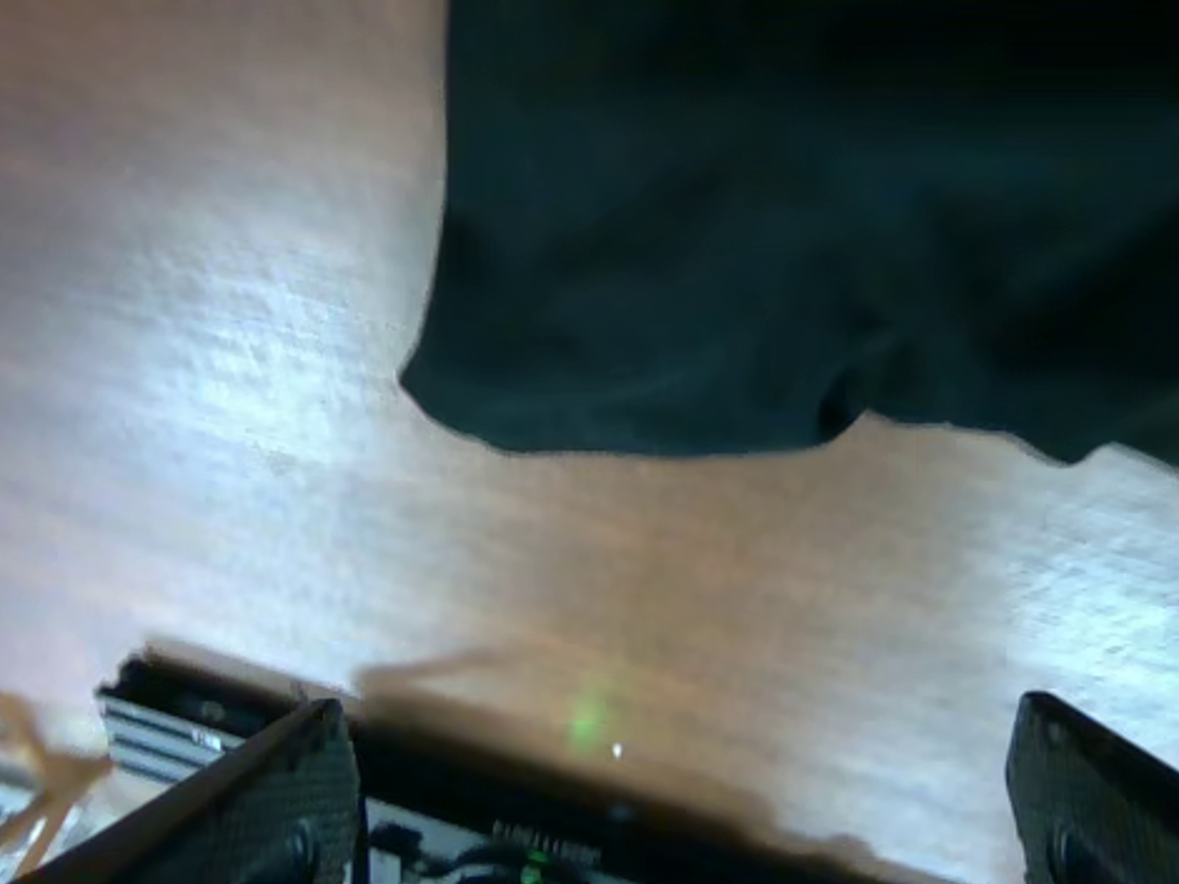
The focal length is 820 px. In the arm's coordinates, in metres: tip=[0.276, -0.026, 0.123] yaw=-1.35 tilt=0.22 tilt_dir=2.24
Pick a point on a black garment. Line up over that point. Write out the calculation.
Black garment: pixel (1072, 224)
Spot straight below the gripper: (775, 375)
Gap right in the picture ≈ 0.053 m
Gap up in the picture ≈ 0.038 m
Picture right, in the arm's axes = (cos(yaw), sin(yaw)) = (cos(-1.35), sin(-1.35)) = (0.219, -0.976)
Picture up, in the arm's axes = (-sin(yaw), cos(yaw)) = (0.976, 0.219)
Move = gap right × picture right + gap up × picture up = 0.053 × (0.219, -0.976) + 0.038 × (0.976, 0.219) = (0.049, -0.043) m
Goal = tip + move = (0.276, -0.026) + (0.049, -0.043) = (0.325, -0.069) m
Distance to move = √(0.049² + (-0.043)²) = 0.065 m
Lined up before the move (within 0.02 m)? 0.065 ≥ 0.02, so no
